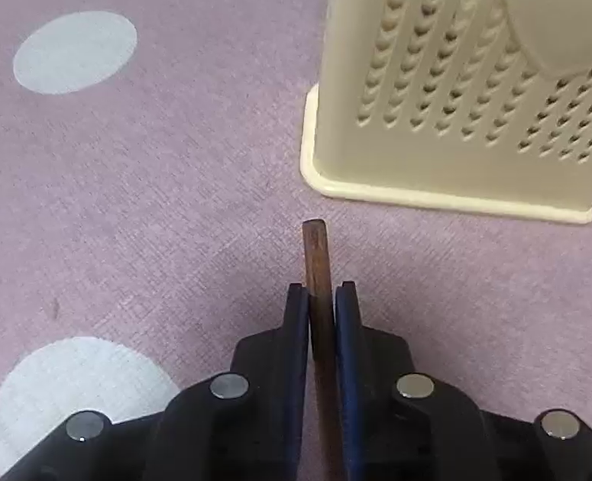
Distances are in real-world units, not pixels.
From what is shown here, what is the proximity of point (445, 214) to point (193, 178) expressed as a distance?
0.320ft

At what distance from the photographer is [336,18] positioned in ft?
0.38

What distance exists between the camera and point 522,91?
0.13 m

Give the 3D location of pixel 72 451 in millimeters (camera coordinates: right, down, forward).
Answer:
(-38, 37, 68)

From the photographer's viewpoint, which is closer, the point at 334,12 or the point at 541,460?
the point at 541,460

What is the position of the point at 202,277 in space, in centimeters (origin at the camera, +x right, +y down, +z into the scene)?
(-3.1, 1.3, 15.2)

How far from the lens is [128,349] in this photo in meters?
0.14

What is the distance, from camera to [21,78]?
0.640ft

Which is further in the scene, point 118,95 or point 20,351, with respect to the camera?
point 118,95

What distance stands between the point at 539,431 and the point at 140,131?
0.574 ft

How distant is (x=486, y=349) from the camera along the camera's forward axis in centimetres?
14.7

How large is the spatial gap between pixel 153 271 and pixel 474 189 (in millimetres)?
120

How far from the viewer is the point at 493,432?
7.4cm

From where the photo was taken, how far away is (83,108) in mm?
188

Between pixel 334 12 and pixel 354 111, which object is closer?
pixel 334 12

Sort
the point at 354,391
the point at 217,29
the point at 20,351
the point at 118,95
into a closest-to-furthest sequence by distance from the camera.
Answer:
the point at 354,391
the point at 20,351
the point at 118,95
the point at 217,29

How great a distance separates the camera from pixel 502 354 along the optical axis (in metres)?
0.15

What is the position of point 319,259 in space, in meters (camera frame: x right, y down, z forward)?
(0.007, 0.006, 0.137)

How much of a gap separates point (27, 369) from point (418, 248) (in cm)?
14.1

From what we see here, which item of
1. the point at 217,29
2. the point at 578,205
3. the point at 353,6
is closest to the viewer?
the point at 353,6

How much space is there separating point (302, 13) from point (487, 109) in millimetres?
148

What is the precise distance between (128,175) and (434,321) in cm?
12.4

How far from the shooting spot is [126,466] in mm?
73
